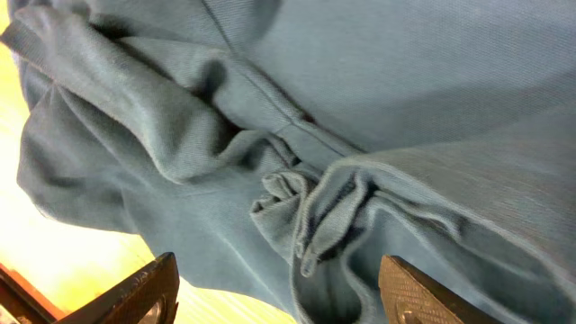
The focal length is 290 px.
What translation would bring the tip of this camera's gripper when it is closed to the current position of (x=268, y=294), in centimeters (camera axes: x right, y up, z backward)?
(-1.2, -6.1, -11.3)

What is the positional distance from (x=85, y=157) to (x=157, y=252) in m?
0.090

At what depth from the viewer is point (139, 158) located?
197 millimetres

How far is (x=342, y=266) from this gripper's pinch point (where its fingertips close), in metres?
0.085

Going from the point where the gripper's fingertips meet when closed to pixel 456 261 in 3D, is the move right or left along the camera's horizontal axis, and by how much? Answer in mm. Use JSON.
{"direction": "right", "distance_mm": 83}

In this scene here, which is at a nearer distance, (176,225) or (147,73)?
(147,73)

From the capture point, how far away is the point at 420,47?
152mm

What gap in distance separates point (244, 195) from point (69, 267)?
0.265 meters

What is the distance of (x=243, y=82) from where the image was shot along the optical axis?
0.547 feet

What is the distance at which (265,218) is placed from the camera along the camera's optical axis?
174 mm

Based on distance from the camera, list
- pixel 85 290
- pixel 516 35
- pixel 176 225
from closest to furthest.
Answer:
pixel 516 35, pixel 176 225, pixel 85 290

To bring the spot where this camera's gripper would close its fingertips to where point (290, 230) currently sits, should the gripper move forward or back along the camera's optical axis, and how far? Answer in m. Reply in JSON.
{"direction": "forward", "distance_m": 0.077}

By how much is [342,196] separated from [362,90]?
2.43 inches

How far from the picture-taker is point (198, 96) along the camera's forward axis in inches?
6.74

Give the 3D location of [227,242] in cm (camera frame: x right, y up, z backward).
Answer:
(-4.0, -5.6, -20.1)

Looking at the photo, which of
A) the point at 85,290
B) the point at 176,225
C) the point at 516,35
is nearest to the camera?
the point at 516,35

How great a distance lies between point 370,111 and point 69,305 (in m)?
0.391

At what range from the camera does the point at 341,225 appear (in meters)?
0.152

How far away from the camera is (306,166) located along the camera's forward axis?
16.6cm

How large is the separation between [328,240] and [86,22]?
0.638 feet

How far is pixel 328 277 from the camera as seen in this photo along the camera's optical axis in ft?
0.566

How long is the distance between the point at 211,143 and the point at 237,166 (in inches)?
0.84

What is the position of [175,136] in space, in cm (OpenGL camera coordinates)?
(-6.1, 1.4, -16.2)

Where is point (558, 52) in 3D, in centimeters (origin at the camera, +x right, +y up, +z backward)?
(12.4, 4.9, -13.1)

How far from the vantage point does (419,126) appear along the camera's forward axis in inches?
6.12

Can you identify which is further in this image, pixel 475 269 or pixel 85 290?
pixel 85 290

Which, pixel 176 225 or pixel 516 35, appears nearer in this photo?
pixel 516 35
